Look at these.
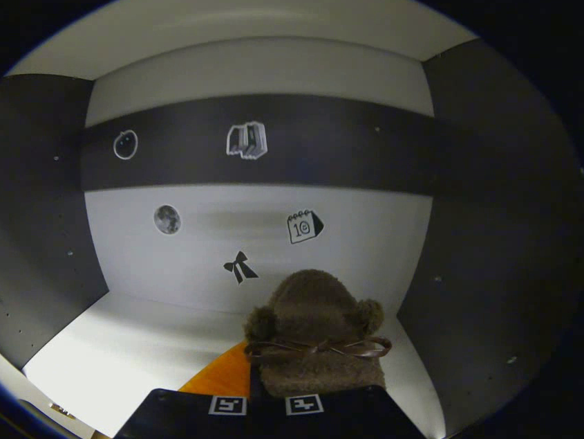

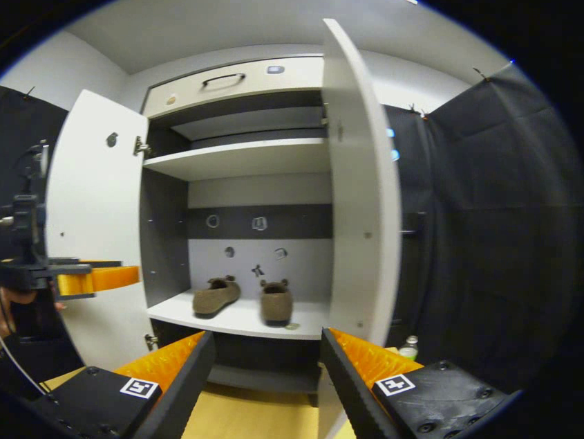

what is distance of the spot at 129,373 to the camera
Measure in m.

around 0.058 m

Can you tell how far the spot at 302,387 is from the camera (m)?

around 0.393 m

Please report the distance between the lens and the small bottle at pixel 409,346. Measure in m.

around 0.523 m

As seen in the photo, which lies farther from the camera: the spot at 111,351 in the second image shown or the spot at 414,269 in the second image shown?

the spot at 414,269 in the second image shown

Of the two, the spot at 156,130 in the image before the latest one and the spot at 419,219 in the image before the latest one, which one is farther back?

the spot at 419,219 in the image before the latest one

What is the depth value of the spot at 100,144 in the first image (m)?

around 0.209 m

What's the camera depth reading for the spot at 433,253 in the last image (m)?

around 0.956 m

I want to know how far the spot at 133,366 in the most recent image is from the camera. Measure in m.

around 0.065 m

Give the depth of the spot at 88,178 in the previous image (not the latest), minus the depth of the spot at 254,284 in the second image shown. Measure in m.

-0.470 m

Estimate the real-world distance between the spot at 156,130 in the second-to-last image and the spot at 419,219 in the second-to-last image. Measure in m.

around 0.348 m

